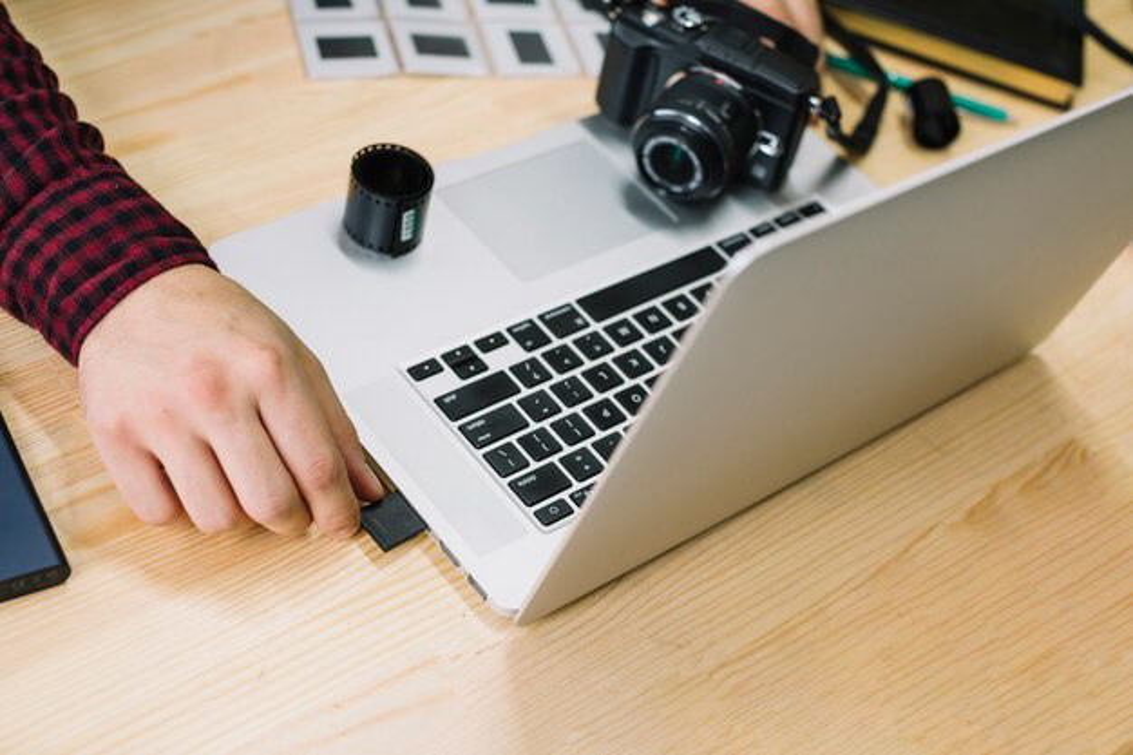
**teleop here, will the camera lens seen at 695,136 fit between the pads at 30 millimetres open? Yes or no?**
no

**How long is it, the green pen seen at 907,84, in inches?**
4.9 inches

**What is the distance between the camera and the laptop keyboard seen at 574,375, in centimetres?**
87.6 centimetres

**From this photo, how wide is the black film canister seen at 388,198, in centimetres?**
4.3 centimetres

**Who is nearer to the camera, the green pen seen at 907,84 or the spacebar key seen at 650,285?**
the spacebar key

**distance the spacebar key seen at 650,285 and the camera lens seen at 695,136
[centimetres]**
9.3 centimetres

